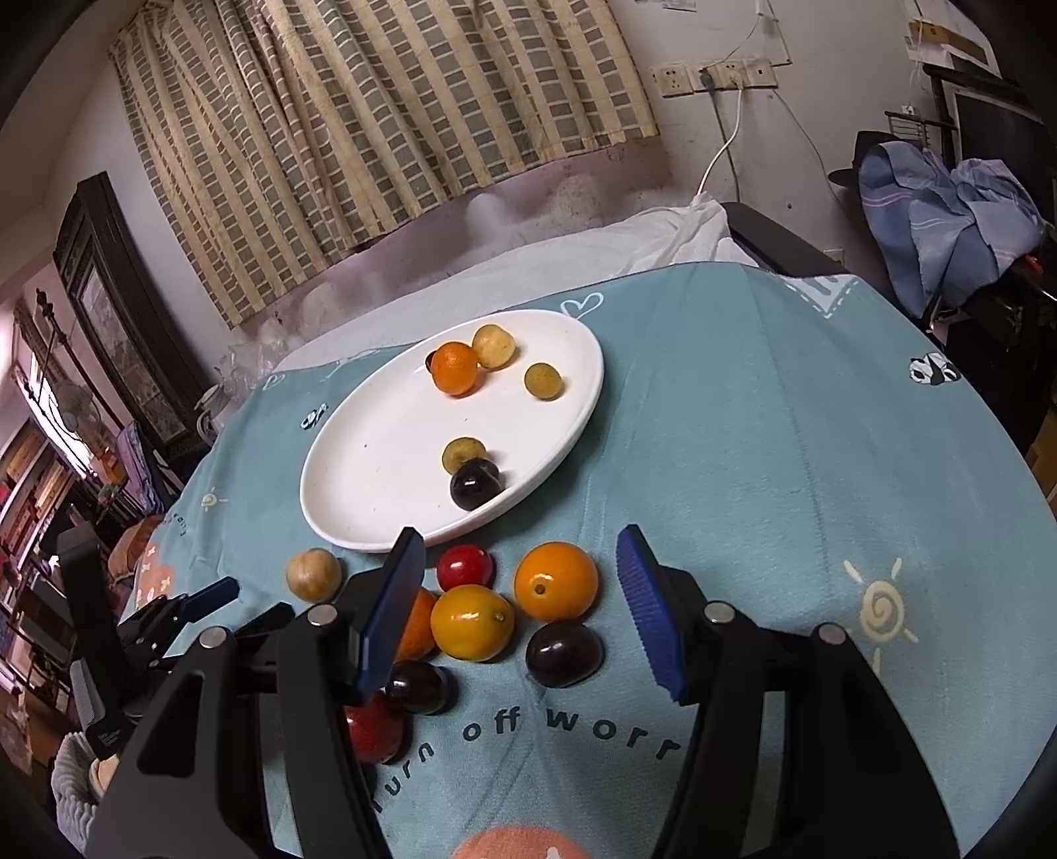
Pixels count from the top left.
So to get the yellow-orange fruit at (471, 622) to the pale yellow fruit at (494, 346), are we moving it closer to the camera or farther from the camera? farther
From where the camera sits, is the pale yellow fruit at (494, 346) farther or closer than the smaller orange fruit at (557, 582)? farther
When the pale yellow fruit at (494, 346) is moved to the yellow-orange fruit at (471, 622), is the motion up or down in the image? down
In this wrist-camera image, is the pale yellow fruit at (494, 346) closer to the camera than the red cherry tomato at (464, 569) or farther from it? farther
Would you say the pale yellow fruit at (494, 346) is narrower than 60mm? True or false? true
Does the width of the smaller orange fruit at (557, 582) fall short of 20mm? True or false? false
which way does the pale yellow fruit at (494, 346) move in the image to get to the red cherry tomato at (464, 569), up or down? down
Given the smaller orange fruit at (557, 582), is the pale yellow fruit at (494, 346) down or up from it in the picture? up
